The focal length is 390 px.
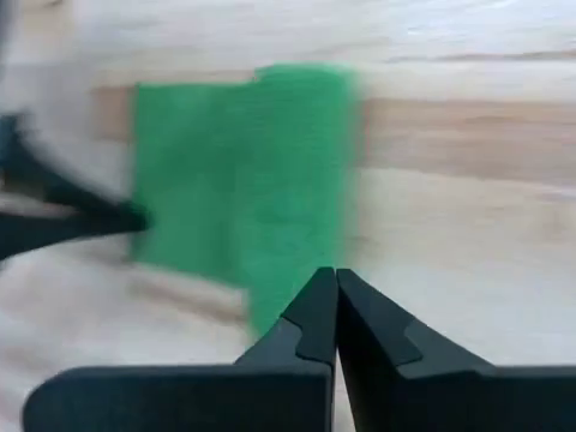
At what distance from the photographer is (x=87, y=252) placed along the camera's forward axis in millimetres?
246

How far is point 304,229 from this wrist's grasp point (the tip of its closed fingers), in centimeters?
7.5

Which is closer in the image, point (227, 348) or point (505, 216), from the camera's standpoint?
point (505, 216)

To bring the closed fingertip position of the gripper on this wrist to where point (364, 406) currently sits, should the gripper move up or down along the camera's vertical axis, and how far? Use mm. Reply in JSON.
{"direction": "down", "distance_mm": 18}

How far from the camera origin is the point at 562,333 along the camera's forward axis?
14.2 cm

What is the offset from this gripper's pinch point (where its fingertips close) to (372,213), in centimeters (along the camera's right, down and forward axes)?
(2.3, -2.0, 5.9)

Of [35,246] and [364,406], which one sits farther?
[35,246]

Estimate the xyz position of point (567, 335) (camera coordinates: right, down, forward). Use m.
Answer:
(0.105, 0.045, 0.142)

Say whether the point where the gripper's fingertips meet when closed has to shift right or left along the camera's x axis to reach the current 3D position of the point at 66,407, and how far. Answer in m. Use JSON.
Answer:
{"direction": "left", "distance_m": 0.034}

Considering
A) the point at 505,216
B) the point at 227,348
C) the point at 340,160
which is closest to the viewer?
the point at 505,216

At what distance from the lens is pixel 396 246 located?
165 mm

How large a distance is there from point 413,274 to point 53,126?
23.2 centimetres

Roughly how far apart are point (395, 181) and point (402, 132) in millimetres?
20

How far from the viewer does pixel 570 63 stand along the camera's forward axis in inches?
5.25

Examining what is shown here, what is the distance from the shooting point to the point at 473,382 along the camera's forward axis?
0.04m

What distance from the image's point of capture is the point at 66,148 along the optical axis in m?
0.24

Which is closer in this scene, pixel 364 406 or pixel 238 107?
pixel 364 406

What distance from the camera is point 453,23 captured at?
147mm

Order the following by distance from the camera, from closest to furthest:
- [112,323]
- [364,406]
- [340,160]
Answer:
[364,406] → [340,160] → [112,323]

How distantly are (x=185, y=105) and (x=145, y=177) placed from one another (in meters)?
0.05

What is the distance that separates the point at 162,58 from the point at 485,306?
0.642 ft

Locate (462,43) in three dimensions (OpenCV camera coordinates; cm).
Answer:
(6.7, -6.6, 14.7)

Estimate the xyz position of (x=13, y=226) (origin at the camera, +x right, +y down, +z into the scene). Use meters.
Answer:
(-0.115, 0.004, 0.165)

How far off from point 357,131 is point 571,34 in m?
0.08

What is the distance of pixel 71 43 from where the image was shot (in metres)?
0.23

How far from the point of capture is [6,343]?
0.29 m

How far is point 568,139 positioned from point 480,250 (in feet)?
0.17
